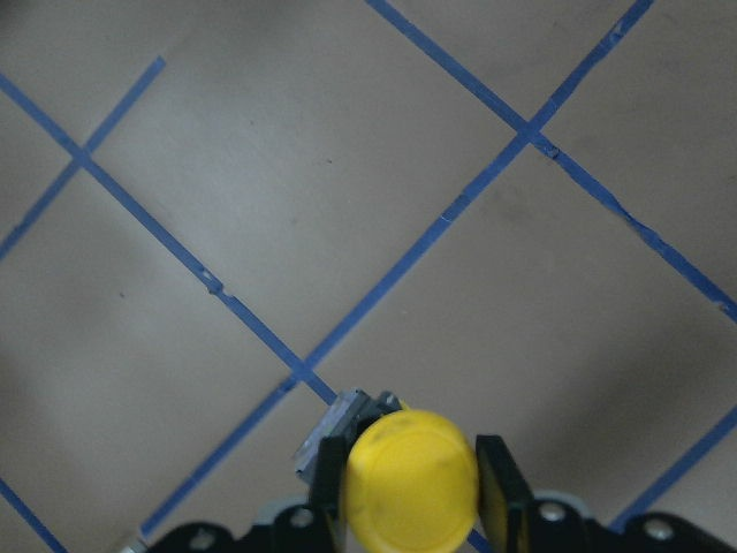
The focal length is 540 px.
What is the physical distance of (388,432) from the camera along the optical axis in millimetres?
146

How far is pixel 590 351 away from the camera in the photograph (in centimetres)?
37.7

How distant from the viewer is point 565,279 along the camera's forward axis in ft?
1.240

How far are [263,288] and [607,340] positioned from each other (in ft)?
0.827

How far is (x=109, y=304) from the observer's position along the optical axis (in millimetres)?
425

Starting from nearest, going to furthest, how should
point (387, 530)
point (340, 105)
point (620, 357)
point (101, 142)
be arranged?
point (387, 530) < point (620, 357) < point (340, 105) < point (101, 142)

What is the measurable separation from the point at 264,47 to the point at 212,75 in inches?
1.78

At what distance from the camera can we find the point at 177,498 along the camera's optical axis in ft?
1.373

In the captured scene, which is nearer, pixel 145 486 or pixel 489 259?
pixel 489 259

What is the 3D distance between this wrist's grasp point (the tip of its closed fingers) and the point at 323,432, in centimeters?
4.7

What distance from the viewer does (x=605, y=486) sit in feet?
1.234

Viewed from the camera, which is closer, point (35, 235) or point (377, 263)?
point (377, 263)

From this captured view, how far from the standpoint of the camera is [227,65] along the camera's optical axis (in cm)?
40.9

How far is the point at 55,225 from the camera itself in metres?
0.430

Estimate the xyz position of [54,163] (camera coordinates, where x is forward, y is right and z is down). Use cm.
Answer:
(42.9, -25.4, -9.1)

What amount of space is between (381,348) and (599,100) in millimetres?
233

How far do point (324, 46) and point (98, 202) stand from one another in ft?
0.704

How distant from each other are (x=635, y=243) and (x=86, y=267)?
0.414 m

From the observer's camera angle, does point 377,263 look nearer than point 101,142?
Yes

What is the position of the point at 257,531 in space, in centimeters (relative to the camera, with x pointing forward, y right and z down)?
(11.3, -2.4, 5.4)

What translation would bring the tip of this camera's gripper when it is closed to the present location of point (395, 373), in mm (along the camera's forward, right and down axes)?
(235, 6, 14)

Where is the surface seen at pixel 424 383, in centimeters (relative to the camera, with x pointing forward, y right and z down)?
(39.2, 3.9, 7.8)

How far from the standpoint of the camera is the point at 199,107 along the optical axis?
16.23 inches

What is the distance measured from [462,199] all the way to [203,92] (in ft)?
0.703

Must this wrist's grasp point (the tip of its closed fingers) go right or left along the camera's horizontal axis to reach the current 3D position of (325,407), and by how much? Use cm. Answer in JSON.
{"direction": "left", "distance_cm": 4.6}

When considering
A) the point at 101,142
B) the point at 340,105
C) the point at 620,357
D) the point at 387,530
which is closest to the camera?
the point at 387,530

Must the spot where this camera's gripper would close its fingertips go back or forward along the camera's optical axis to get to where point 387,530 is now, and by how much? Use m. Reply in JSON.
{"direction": "back", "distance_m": 0.022}
